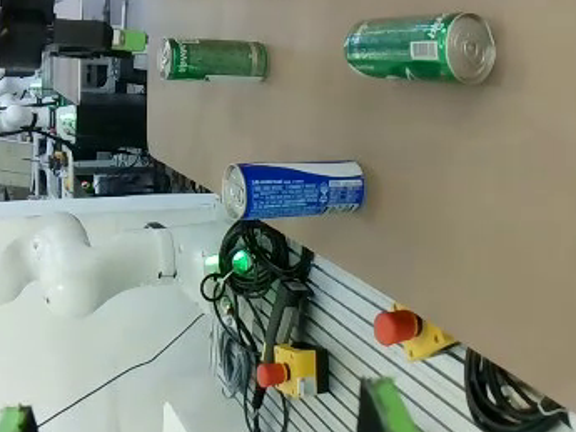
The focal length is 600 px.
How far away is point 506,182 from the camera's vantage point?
43.3 cm

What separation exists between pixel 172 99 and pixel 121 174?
8.161ft

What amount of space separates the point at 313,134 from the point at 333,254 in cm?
13.4

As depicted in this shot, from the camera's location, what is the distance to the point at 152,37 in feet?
3.846

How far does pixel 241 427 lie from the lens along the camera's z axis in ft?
4.090

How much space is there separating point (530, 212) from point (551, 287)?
5.6 cm

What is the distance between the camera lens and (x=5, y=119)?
2.796 metres

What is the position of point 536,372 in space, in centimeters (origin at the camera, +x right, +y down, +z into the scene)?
(18.6, 11.4, 41.3)

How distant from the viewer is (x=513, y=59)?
0.415 metres

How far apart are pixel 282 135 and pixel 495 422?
0.411 meters

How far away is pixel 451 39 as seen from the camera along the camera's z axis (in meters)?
0.408

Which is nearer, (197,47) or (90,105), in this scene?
(197,47)

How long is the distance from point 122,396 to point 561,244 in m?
1.874

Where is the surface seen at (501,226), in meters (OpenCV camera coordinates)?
(0.163, 0.008, 0.441)

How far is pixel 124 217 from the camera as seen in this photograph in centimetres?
194.5

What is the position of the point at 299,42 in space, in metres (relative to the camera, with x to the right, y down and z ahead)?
(0.017, -0.199, 0.677)

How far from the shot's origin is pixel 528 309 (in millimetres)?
420

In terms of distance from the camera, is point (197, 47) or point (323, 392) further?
point (323, 392)

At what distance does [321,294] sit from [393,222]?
0.403 metres

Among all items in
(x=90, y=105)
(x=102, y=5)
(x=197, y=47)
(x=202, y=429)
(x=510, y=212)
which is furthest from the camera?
(x=102, y=5)

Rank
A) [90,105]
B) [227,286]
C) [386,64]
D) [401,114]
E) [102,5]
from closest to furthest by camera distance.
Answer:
[386,64] → [401,114] → [227,286] → [90,105] → [102,5]

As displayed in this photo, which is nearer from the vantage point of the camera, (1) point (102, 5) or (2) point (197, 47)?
(2) point (197, 47)

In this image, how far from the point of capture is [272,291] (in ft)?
3.387
